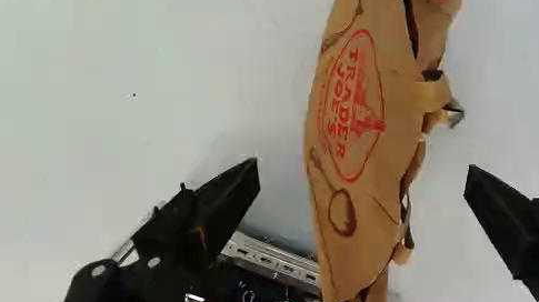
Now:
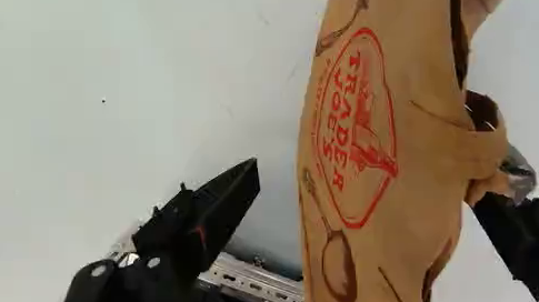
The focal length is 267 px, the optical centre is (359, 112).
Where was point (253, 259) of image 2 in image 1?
[263, 238]
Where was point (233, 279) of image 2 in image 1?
[246, 253]
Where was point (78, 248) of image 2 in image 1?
[100, 233]
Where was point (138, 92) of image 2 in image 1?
[164, 88]
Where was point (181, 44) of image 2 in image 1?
[204, 46]
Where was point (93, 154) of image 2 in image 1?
[121, 144]
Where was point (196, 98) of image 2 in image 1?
[215, 92]
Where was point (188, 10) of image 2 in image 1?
[211, 17]
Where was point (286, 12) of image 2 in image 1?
[293, 19]
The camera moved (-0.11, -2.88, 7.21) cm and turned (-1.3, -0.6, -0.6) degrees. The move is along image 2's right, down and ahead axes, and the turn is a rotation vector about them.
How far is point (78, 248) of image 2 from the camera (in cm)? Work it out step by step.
In image 1: (100, 233)
Lens distortion: too large to triangulate
Depth ≈ 56.6 cm
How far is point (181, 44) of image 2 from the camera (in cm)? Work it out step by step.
In image 1: (204, 46)
Lens distortion: small
Corrected for the turn = (204, 46) rotated by (1.3, 0.6, 0.6) degrees = (208, 38)
Shift in x = 208 - 181 = 27 px
Pixels from centre = 208 - 359 = -151 px
Depth = (focal length * move right - pixels from centre * move ahead) / shift = (267 * (-0.11) - (-151) * 7.21) / 27 = (-29.37 - (-1088.71)) / 27 = 1059.34 / 27 = 39.2 cm
